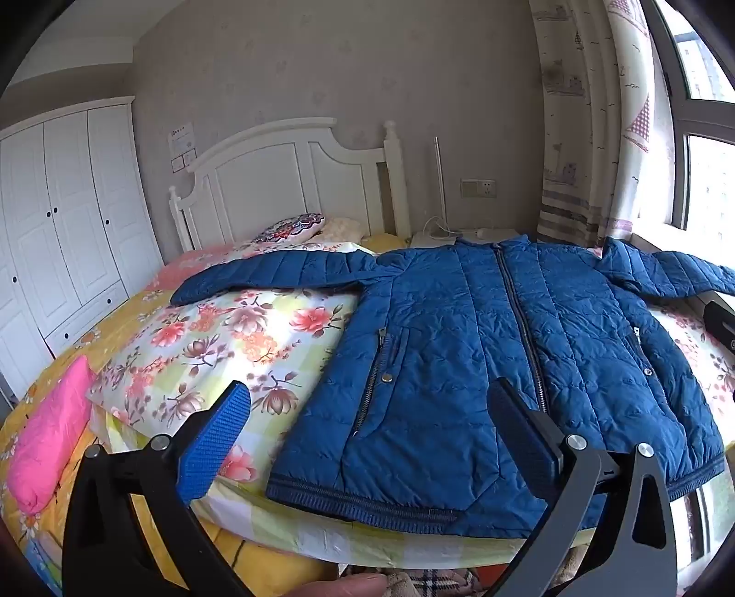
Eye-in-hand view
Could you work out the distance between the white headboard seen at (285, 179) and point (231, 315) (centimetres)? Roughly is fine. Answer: The distance of the white headboard seen at (285, 179) from point (231, 315) is about 116 centimeters.
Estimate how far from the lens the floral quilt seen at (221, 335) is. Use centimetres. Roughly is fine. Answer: The floral quilt seen at (221, 335) has a depth from the camera of 41 centimeters.
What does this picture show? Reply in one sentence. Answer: A blue quilted jacket is spread out on a bed with floral bedding in a bedroom, with black gripper jaws in the foreground.
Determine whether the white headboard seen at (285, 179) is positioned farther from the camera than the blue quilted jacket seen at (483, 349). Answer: Yes.
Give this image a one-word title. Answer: Jacket
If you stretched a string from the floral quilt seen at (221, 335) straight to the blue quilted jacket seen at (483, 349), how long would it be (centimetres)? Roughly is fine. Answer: The distance from the floral quilt seen at (221, 335) to the blue quilted jacket seen at (483, 349) is 39 centimeters.
